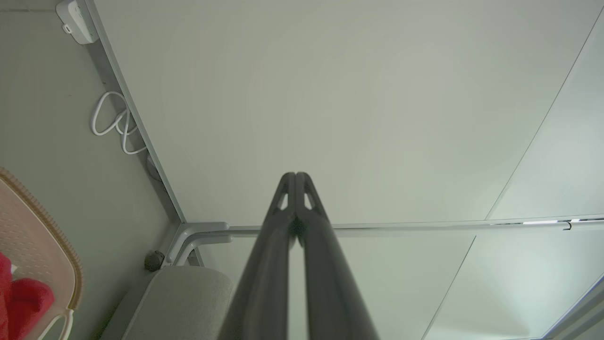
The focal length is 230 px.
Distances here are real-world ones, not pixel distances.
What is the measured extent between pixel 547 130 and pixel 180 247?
1.278 meters

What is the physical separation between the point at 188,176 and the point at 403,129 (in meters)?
0.701

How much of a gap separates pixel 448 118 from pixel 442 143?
0.263ft

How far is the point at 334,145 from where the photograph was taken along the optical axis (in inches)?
27.72

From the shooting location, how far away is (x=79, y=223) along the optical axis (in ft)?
1.746

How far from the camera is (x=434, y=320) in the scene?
123.5cm

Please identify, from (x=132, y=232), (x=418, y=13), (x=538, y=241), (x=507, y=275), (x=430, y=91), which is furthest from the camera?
(x=507, y=275)

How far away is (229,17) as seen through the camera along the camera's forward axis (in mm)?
519

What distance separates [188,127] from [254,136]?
19.1 centimetres

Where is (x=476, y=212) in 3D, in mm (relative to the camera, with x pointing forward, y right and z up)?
(860, 664, -196)

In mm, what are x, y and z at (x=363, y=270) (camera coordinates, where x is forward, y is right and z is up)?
(1046, 281, -501)

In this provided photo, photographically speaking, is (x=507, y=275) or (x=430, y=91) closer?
(x=430, y=91)

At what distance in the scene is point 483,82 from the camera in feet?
1.976

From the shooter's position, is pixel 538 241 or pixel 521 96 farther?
pixel 538 241

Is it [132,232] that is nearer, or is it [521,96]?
[521,96]

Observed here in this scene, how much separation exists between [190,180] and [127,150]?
205 millimetres

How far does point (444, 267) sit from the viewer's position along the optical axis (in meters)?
1.024

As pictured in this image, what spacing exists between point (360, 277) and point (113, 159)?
1.061 m

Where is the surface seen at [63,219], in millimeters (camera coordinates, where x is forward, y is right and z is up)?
(492, -539, -134)

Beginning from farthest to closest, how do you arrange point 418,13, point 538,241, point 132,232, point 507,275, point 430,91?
point 507,275 → point 538,241 → point 132,232 → point 430,91 → point 418,13

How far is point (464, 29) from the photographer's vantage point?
0.536 meters

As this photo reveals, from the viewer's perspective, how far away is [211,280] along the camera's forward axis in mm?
633

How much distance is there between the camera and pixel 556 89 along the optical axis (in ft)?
1.997
